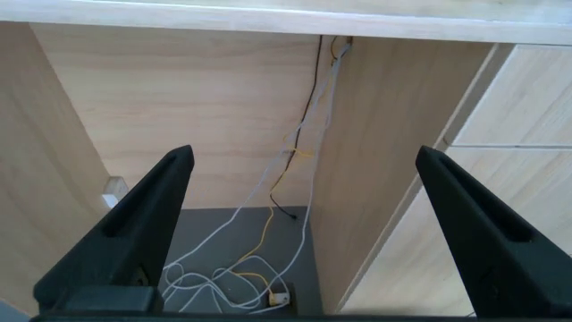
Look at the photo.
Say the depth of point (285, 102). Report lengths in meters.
0.826 meters

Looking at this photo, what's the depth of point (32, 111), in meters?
0.660 meters

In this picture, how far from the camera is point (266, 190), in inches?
44.0 inches

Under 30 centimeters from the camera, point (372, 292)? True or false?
false

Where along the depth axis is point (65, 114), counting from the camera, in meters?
0.761 meters

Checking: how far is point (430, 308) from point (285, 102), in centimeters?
72.1 centimeters

